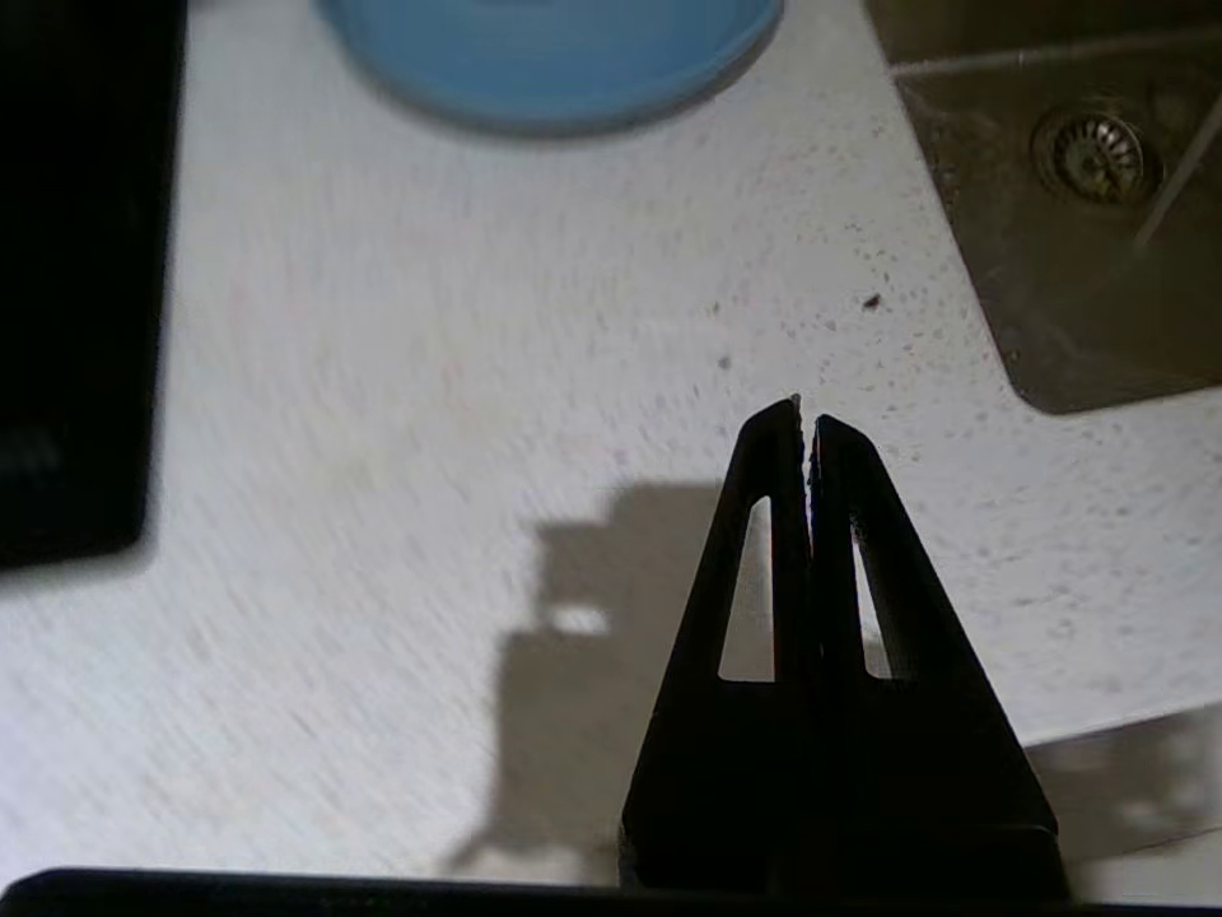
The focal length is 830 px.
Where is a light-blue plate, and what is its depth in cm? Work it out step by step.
Location: (550, 57)
Opposite edges: (359, 69), (744, 69)
Span in the image = 744 - 359 = 385 px
True span ≈ 14.6 cm
Depth = focal length * true span / span in the image = 830 * 14.6 / 385 = 31.5 cm
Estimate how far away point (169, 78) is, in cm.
30.5
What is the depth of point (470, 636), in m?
0.235
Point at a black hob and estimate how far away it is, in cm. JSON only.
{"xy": [23, 282], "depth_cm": 27.0}
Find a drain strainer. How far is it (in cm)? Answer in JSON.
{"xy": [1092, 154], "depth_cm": 33.3}
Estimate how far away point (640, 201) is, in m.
0.298
